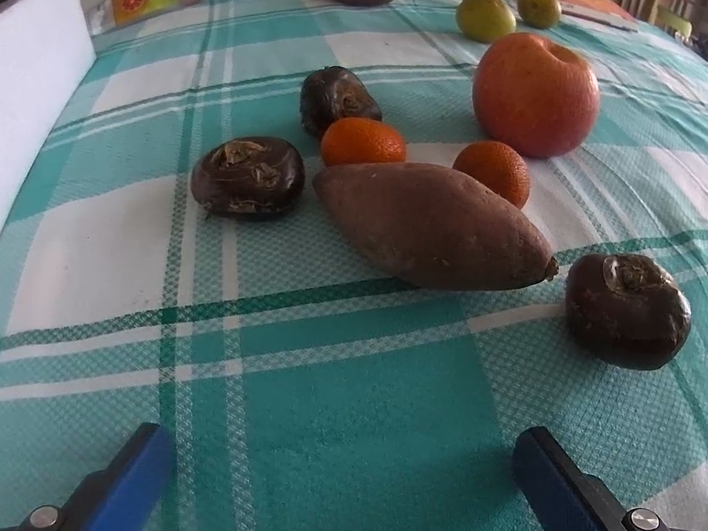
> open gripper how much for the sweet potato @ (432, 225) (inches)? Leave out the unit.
1.5
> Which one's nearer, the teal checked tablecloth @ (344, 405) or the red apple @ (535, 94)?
teal checked tablecloth
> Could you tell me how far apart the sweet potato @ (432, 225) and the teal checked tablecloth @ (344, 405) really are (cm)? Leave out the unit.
5.7
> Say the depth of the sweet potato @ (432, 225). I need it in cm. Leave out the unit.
11.7
